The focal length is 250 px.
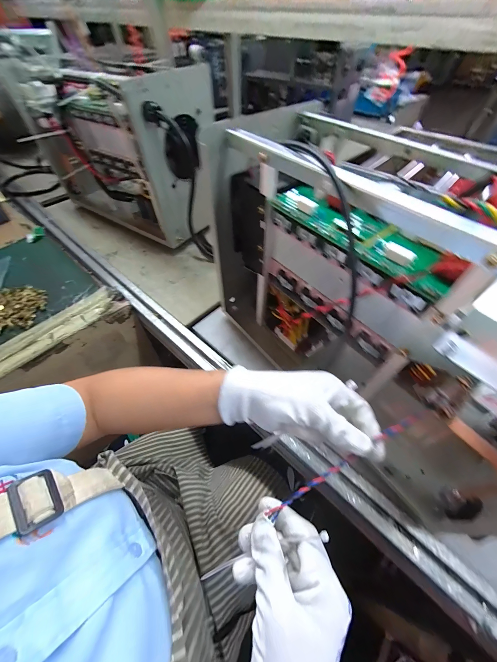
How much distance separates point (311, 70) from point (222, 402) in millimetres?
1734

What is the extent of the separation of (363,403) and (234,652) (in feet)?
1.396

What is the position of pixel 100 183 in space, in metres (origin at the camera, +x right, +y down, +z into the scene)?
(-0.410, -0.408, 0.680)

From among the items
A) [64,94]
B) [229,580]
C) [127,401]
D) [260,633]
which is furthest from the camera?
[64,94]

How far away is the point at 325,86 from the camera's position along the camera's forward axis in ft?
4.161

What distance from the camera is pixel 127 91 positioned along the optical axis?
16.40 inches

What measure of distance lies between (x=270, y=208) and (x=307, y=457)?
0.339 meters

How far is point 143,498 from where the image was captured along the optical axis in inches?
9.38

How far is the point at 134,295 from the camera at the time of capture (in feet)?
1.833

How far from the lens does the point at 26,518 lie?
170mm

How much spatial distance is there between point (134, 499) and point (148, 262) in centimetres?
52.3

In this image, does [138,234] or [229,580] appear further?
[138,234]

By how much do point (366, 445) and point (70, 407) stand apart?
294mm

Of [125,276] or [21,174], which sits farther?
[21,174]

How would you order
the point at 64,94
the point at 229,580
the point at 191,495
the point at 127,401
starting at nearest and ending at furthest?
the point at 127,401 < the point at 229,580 < the point at 191,495 < the point at 64,94

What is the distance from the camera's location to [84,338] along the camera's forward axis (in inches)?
19.60

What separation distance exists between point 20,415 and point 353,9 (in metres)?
0.967

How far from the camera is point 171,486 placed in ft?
1.585

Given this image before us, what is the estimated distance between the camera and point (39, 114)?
0.619m

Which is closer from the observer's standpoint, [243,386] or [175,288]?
[243,386]

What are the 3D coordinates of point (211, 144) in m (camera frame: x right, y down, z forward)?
(-0.044, -0.221, 0.292)

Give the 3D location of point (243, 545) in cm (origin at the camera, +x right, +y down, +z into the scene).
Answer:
(-0.4, 18.9, 21.6)

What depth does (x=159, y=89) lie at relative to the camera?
1.405ft
